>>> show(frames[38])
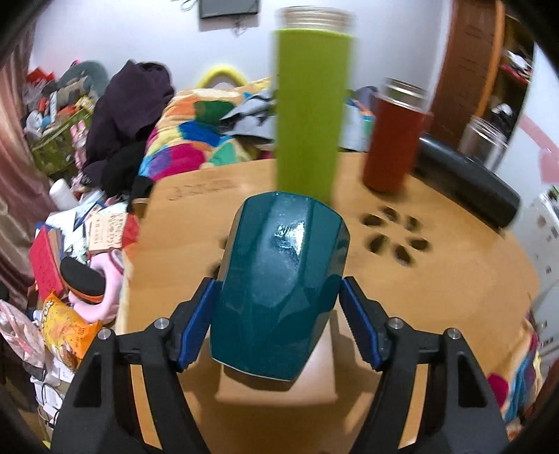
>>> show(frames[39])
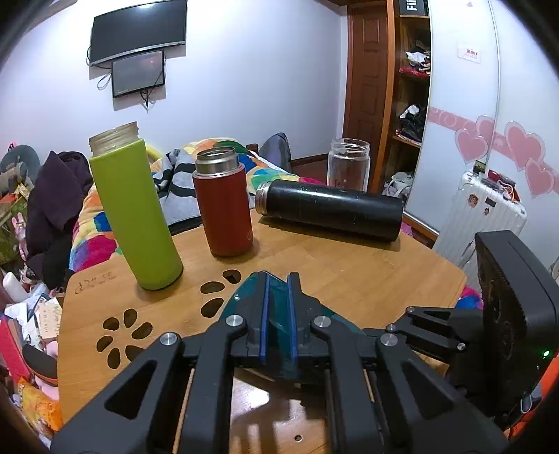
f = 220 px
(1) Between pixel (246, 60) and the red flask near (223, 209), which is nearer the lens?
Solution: red flask near (223, 209)
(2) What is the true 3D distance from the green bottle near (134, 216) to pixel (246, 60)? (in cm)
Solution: 184.3
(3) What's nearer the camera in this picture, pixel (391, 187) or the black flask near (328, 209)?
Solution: black flask near (328, 209)
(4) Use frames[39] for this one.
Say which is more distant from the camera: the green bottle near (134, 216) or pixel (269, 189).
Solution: pixel (269, 189)
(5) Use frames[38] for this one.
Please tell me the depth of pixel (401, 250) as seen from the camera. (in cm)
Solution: 17.4
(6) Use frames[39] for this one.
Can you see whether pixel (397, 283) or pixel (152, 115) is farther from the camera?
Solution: pixel (152, 115)
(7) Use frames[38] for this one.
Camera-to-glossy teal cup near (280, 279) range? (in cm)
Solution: 8.9
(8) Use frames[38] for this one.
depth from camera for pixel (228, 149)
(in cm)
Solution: 43.9
